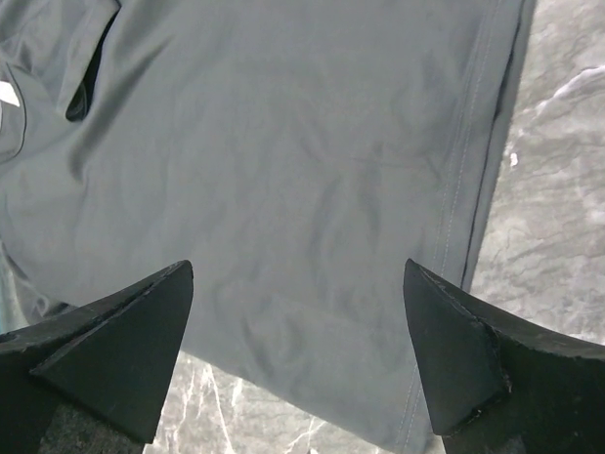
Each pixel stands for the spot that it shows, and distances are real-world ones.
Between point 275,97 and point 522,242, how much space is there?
19.6cm

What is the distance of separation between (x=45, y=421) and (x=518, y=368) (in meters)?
0.084

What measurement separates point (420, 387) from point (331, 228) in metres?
0.124

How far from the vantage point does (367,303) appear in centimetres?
27.2

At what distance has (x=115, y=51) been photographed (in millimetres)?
368

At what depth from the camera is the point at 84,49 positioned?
0.389 m

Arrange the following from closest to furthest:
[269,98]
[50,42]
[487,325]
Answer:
[487,325] < [269,98] < [50,42]

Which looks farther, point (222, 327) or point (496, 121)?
point (222, 327)

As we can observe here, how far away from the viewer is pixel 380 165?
0.257 m

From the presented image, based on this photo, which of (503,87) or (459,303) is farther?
(503,87)

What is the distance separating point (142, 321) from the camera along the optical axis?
0.347ft

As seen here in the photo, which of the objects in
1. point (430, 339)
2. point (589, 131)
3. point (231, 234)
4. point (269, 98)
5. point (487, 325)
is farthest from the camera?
point (231, 234)

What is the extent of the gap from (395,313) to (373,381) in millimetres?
54

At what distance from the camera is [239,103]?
1.005ft

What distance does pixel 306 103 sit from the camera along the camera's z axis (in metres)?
0.278

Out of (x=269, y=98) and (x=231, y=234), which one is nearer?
(x=269, y=98)

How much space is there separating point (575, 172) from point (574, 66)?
2.22 inches

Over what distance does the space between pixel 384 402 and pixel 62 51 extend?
464 millimetres

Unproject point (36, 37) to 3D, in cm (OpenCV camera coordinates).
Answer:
(-29.6, -21.1, 42.7)

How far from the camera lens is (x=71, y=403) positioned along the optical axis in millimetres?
76

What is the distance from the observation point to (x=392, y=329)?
0.265 metres

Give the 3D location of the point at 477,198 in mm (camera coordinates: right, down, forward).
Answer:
(106, -17, 230)

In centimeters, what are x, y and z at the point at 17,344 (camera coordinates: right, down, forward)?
(-5.2, 2.1, 7.0)
